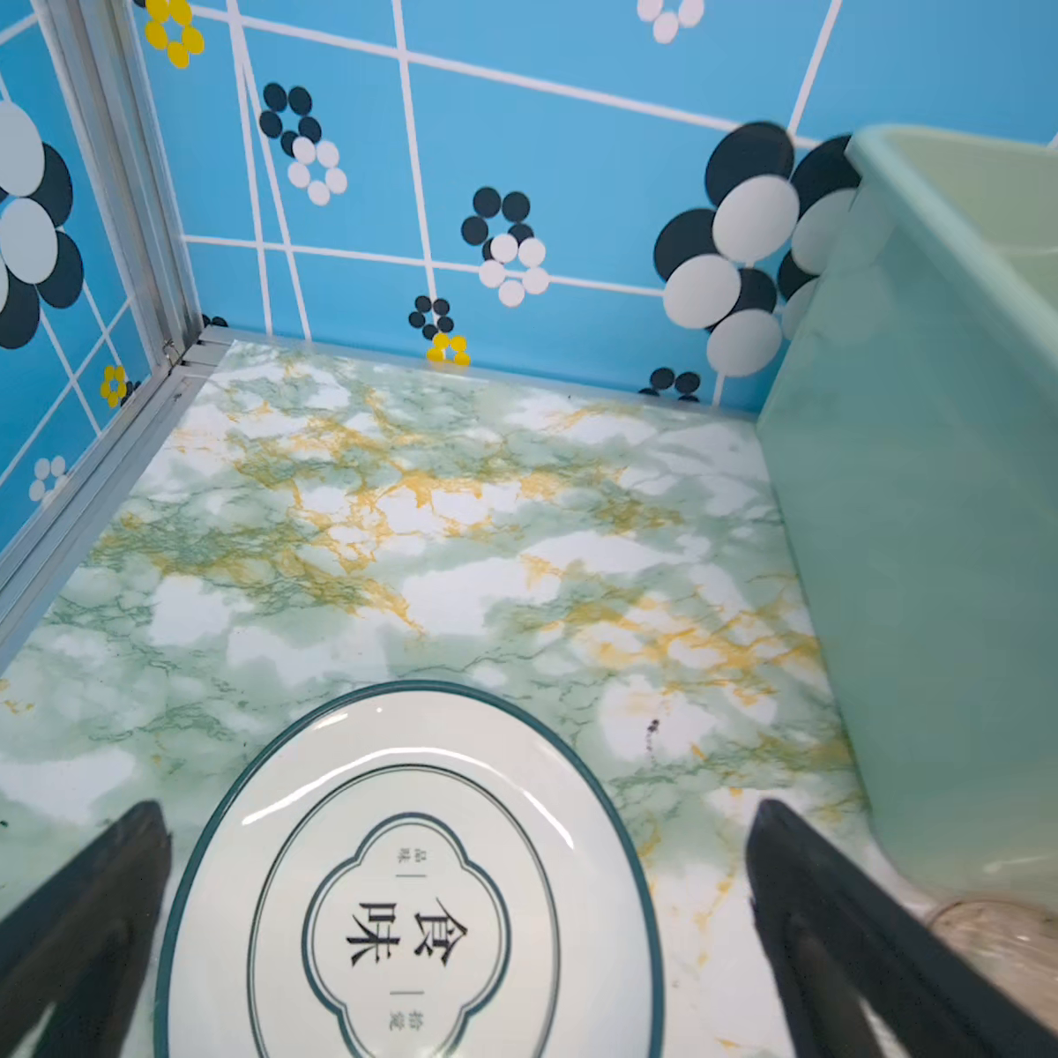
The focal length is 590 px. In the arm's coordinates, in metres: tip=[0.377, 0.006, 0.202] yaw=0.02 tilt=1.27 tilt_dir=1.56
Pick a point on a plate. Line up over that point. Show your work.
Plate: pixel (414, 909)
Going straight down, the gripper lands at: (395, 1012)
Error right in the image ~ 0.007 m
Error up in the image ~ 0.030 m
Image right, in the arm's axes = (cos(yaw), sin(yaw)) = (cos(0.02), sin(0.02)) = (1.000, 0.020)
Image up, in the arm's axes = (-sin(yaw), cos(yaw)) = (-0.020, 1.000)
Move = error right * image right + error up * image up = 0.007 * (1.000, 0.020) + 0.030 * (-0.020, 1.000) = (0.006, 0.030) m
Goal = tip + move = (0.377, 0.006) + (0.006, 0.030) = (0.383, 0.036) m
Distance to move = sqrt(0.006**2 + 0.030**2) = 0.031 m
Already lined up (within 0.02 m)? 0.031 >= 0.02, so no
